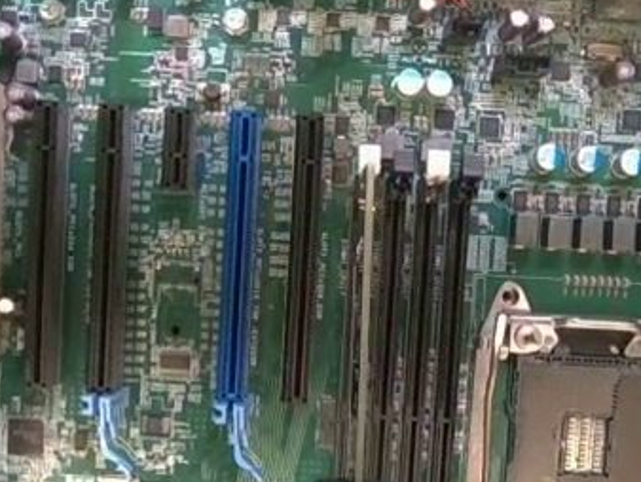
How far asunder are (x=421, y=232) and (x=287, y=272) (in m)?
0.044

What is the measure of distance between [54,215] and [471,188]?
126mm

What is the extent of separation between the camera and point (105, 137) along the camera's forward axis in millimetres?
226

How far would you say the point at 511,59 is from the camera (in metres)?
0.234

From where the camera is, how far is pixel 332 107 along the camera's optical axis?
0.240m

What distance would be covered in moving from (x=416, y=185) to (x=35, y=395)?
13.9 centimetres

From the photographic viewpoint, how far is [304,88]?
9.42 inches

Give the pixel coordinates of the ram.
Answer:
[365, 325]

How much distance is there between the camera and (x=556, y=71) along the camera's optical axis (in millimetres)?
244

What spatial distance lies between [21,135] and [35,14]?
3.8 cm

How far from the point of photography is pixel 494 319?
0.788 feet

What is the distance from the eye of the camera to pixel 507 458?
24.0 centimetres

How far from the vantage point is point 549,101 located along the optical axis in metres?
0.243

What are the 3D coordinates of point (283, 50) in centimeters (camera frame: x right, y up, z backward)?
(-1.2, 6.0, -23.9)

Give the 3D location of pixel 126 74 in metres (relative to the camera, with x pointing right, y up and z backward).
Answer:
(-0.061, 0.052, -0.236)
